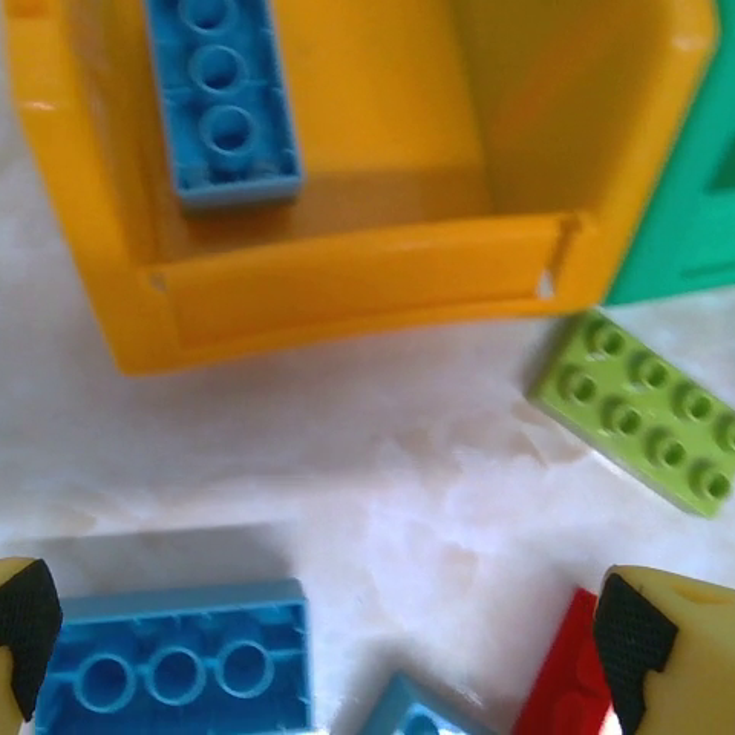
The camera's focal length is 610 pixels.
checking depth order, the upside-down blue brick at pixel 175,674 or the light green brick at pixel 648,412 nearer the camera?
=> upside-down blue brick
I'm wondering whether the light green brick at pixel 648,412 is less wide than 0.8 inches. Reply YES or NO.
=> NO
Straight-line distance, the upside-down blue brick at pixel 175,674 to the red brick at pixel 562,686? Measure in inches. A rough figure will do. Leave out the unit.
=> 4
